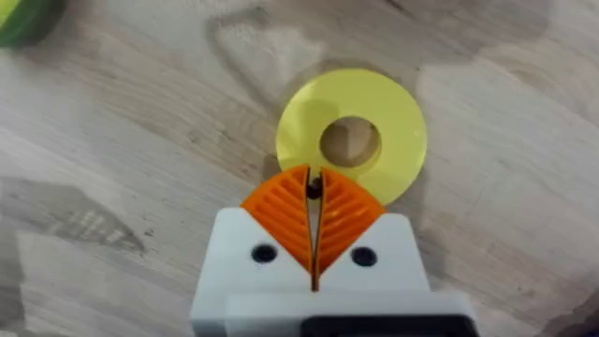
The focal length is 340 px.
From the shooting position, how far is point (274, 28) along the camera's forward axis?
20.5cm

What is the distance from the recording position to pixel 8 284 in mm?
271

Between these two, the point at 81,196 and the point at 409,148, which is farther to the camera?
the point at 81,196

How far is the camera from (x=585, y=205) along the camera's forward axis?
234 mm

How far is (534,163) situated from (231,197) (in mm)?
206

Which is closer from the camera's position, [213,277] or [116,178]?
[213,277]

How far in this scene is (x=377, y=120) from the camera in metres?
0.205

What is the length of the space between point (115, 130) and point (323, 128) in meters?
0.139

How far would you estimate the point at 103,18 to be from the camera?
0.678 ft

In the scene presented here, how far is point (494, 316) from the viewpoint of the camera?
10.44 inches

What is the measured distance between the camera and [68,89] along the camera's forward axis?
0.221m

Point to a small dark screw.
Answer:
[314,188]

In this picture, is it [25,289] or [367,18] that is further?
[25,289]

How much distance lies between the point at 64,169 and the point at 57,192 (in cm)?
1.9

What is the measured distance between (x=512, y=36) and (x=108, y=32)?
0.799ft

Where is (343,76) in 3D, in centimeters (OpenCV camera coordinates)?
(2.3, -5.0, 19.8)

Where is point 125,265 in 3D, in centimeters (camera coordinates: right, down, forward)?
(-13.6, 7.8, 26.2)

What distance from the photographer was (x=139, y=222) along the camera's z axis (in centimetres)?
25.0
